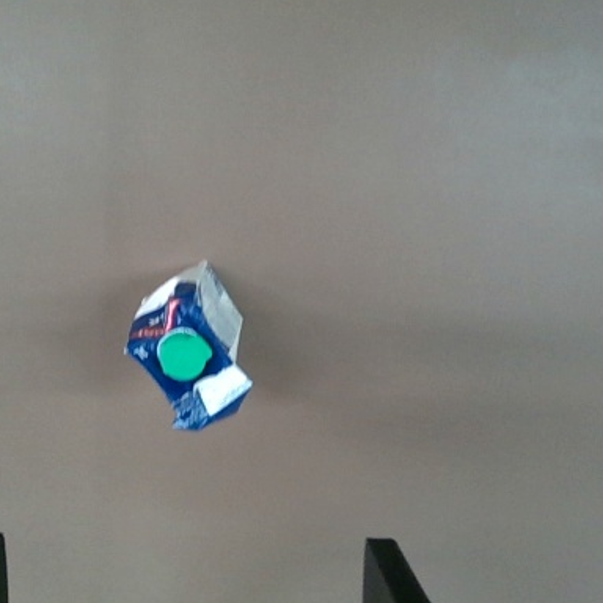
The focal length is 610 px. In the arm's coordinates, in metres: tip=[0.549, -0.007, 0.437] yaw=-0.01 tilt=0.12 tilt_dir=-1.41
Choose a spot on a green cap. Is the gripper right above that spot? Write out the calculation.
Green cap: pixel (184, 352)
Where the gripper would land: (203, 339)
Error right in the image: about -0.012 m
Error up in the image: about -0.008 m
Image right, in the arm's axes = (cos(yaw), sin(yaw)) = (cos(-0.01), sin(-0.01)) = (1.000, -0.010)
Image up, in the arm's axes = (-sin(yaw), cos(yaw)) = (0.010, 1.000)
Move = error right * image right + error up * image up = -0.012 * (1.000, -0.010) + (-0.008) * (0.010, 1.000) = (-0.012, -0.008) m
Goal = tip + move = (0.549, -0.007) + (-0.012, -0.008) = (0.537, -0.015) m
Length of the move = sqrt((-0.012)^2 + (-0.008)^2) = 0.014 m
Lined up (within 0.02 m)? 0.014 < 0.02, so yes
